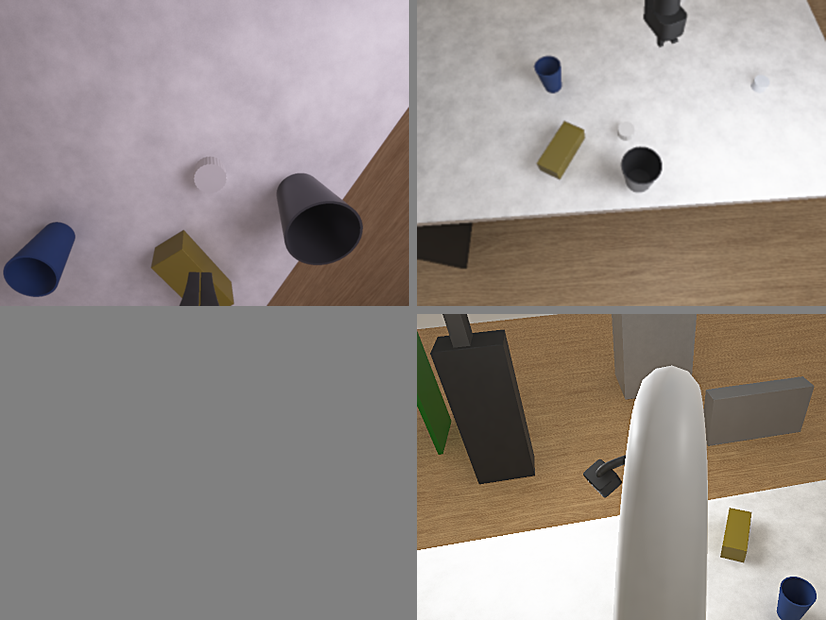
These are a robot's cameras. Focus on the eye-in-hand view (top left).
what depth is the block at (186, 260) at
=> Estimated at 43.9 centimetres.
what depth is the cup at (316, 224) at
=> Estimated at 42.7 centimetres.
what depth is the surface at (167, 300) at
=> Estimated at 52.9 centimetres.
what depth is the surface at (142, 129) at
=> Estimated at 41.0 centimetres.
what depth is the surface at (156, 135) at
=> Estimated at 41.4 centimetres.
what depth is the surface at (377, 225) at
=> Estimated at 148.9 centimetres.
